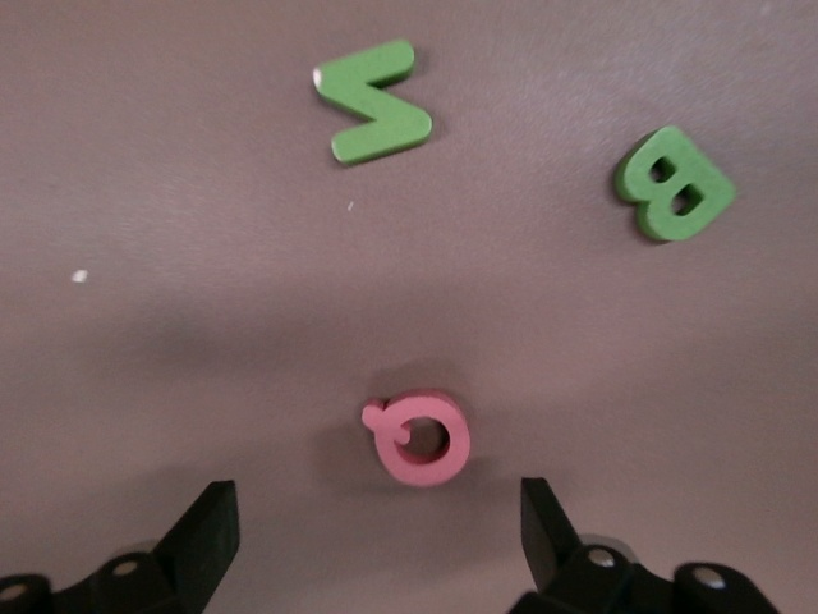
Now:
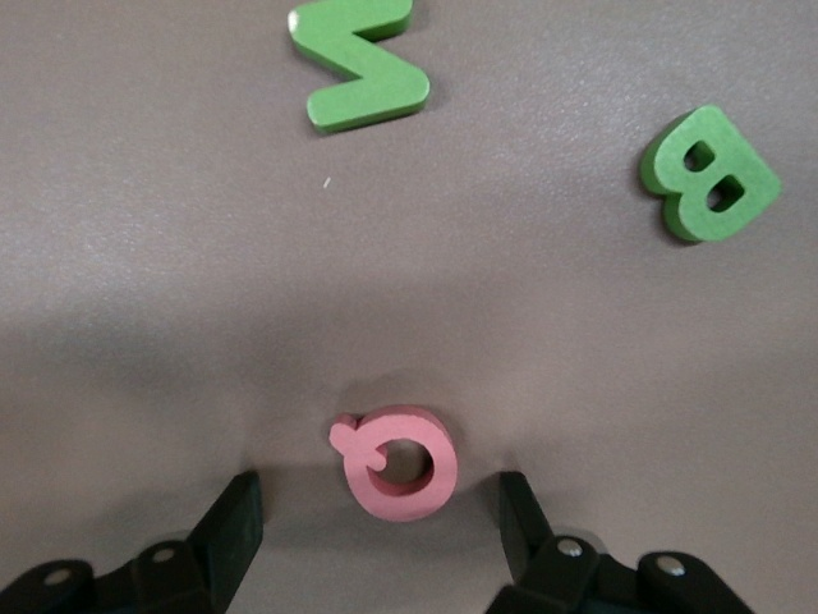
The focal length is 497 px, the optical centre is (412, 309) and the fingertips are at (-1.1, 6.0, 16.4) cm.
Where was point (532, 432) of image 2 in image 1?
[533, 409]
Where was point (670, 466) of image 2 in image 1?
[654, 433]
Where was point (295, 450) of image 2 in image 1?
[334, 429]
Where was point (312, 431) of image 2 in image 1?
[347, 413]
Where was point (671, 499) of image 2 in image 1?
[657, 462]
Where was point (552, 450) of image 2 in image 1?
[551, 424]
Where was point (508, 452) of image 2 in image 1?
[513, 426]
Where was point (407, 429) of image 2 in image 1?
[426, 409]
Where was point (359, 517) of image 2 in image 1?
[389, 483]
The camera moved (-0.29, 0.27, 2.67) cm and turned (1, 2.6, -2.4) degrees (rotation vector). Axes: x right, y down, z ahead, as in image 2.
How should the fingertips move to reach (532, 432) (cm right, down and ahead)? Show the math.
Match in image 1: (533, 409)
Lens distortion: small
Without the rotation = (533, 409) rotated by (-1, -2.6, 2.4) degrees = (505, 422)
Disparity in x = 505 - 532 = -27 px
Pixels from centre = 505 - 412 = 93 px
Depth = (focal length * move right - pixels from centre * move ahead) / disparity = (497 * (-0.29) - 93 * 2.67) / (-27) = (-144.13 - 248.31) / (-27) = -392.44 / (-27) = 14.5 cm
Right of the camera = (x - centre x) * depth / focal length = (532 - 412) * 14.5 / 497 = 3.5 cm
Down from the camera = (y - centre y) * depth / focal length = (432 - 309) * 14.5 / 497 = 3.6 cm
From the fingertips = (right, down, depth) - fingertips = (3.5, 3.6, 14.5) - (-1.1, 6.0, 16.4) = (4.6, -2.4, -1.9) cm
Would the fingertips close on that exact spot? no
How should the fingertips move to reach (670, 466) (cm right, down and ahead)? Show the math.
Match in image 1: (654, 433)
Lens distortion: small
Without the rotation = (654, 433) rotated by (-1, -2.6, 2.4) degrees = (622, 449)
Disparity in x = 622 - 670 = -48 px
Pixels from centre = 622 - 412 = 210 px
Depth = (focal length * move right - pixels from centre * move ahead) / disparity = (497 * (-0.29) - 210 * 2.67) / (-48) = (-144.13 - 560.7) / (-48) = -704.83 / (-48) = 14.7 cm
Right of the camera = (x - centre x) * depth / focal length = (670 - 412) * 14.7 / 497 = 7.6 cm
Down from the camera = (y - centre y) * depth / focal length = (466 - 309) * 14.7 / 497 = 4.6 cm
From the fingertips = (right, down, depth) - fingertips = (7.6, 4.6, 14.7) - (-1.1, 6.0, 16.4) = (8.7, -1.4, -1.7) cm
Would the fingertips close on that exact spot? no
